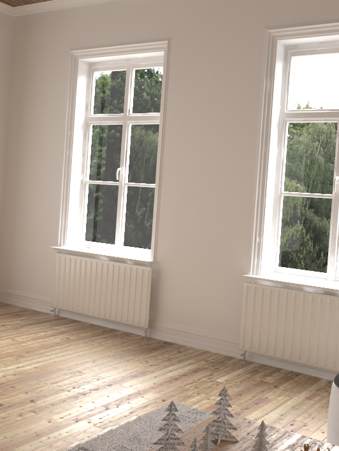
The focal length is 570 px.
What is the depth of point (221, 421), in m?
2.181
